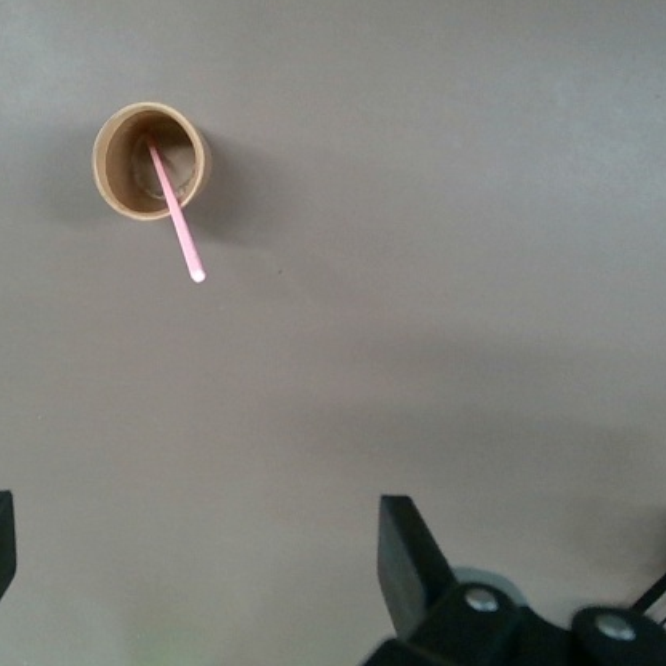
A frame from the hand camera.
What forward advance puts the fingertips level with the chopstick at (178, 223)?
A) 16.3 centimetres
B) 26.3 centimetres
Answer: B
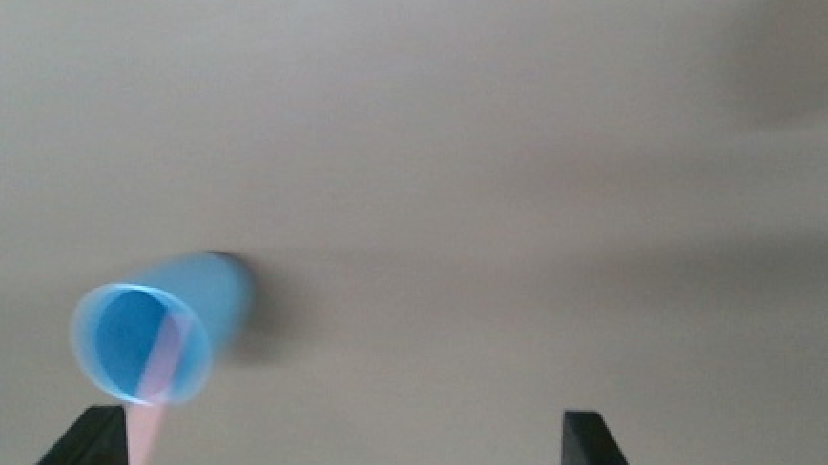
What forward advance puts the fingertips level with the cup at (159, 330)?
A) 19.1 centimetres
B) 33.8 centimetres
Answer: B
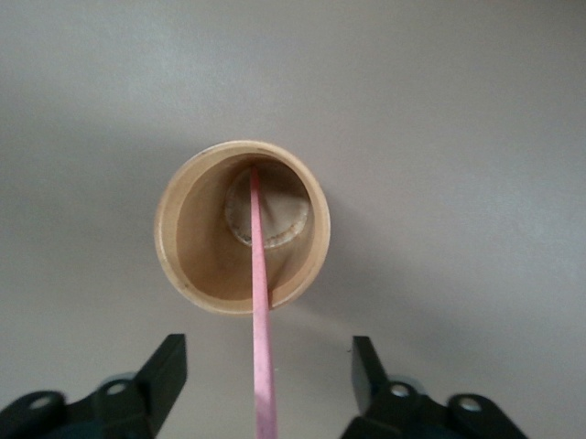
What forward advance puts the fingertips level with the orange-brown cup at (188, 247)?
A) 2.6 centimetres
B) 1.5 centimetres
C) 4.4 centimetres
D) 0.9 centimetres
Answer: A
